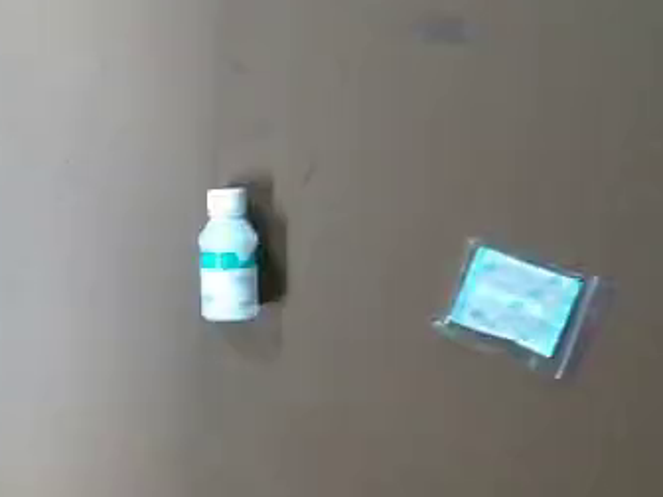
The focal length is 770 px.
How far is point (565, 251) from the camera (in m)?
0.618
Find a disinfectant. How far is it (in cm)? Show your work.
Pixel: (227, 241)
Endpoints: (226, 188), (230, 320)
Size in pixels = √((230 − 226)² + (320 − 188)²) = 132 px
Real size ≈ 10.1 cm
Depth = focal length × real size ÷ size in pixels = 770 × 10.1 ÷ 132 = 58.9 cm
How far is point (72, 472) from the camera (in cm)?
65.8
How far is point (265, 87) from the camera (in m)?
0.597
